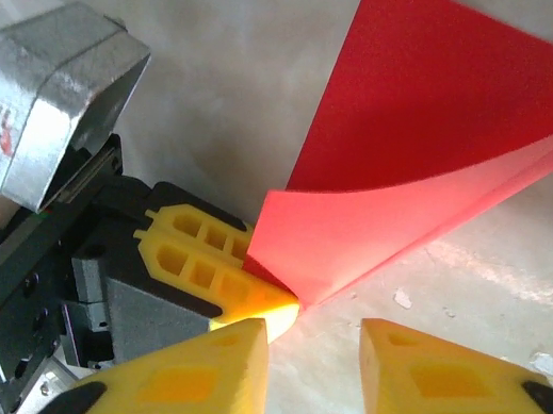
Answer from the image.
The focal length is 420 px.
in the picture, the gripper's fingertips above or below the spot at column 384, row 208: below
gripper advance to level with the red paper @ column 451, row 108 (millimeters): 52
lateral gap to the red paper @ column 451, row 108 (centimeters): right 4
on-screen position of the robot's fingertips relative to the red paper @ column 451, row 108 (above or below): below
